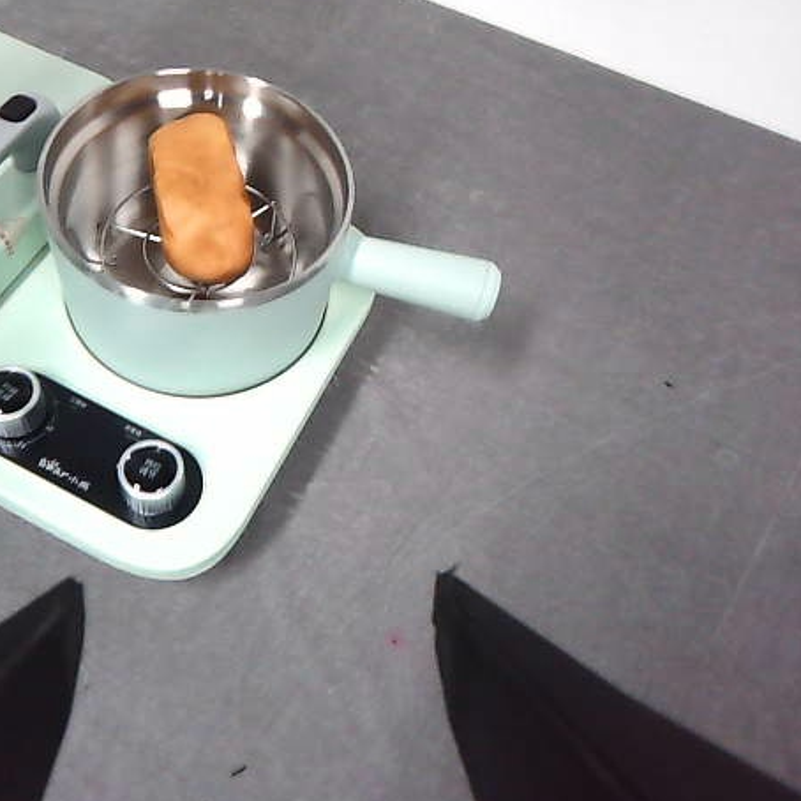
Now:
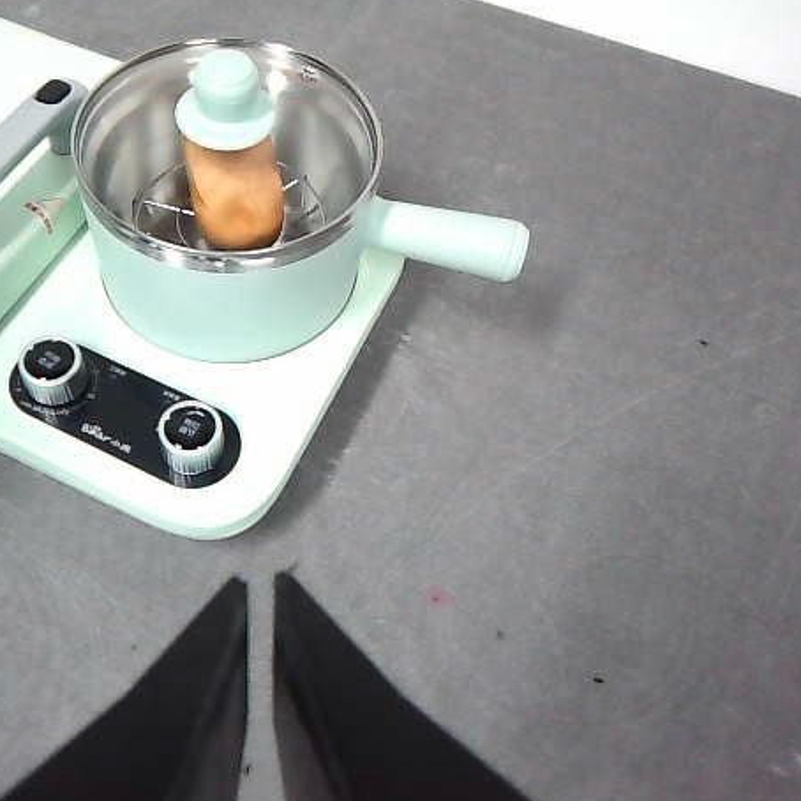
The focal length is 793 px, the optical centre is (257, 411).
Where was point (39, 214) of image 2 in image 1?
[0, 235]
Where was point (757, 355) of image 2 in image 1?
[720, 398]
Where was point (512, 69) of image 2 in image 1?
[492, 89]
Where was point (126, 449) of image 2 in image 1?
[84, 486]
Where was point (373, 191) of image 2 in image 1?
[345, 230]
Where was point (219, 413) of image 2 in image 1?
[182, 453]
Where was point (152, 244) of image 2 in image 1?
[115, 282]
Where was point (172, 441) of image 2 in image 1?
[131, 482]
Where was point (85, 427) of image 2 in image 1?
[42, 462]
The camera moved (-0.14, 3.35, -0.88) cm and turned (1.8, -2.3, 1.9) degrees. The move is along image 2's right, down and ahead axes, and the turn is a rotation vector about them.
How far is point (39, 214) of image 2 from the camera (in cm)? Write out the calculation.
Same point in image 1: (0, 235)
Lens distortion: small
With the camera's turn undone = (0, 235) rotated by (-1.8, 2.3, -1.9) degrees = (31, 271)
Disparity in y = 271 − 214 = 57 px
Pixels from centre = 271 − 411 = -140 px
Depth = (focal length × move down − pixels from centre × move ahead) / disparity = (793 × 3.35 − (-140) × (-0.88)) / 57 = (2656.55 − 123.2) / 57 = 2533.35 / 57 = 44.4 cm
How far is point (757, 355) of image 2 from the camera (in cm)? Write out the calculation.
Same point in image 1: (720, 398)
Lens distortion: small
With the camera's turn undone = (720, 398) rotated by (-1.8, 2.3, -1.9) degrees = (763, 407)
Disparity in y = 407 − 355 = 52 px
Pixels from centre = 407 − 411 = -4 px
Depth = (focal length × move down − pixels from centre × move ahead) / disparity = (793 × 3.35 − (-4) × (-0.88)) / 52 = (2656.55 − 3.52) / 52 = 2653.03 / 52 = 51.0 cm
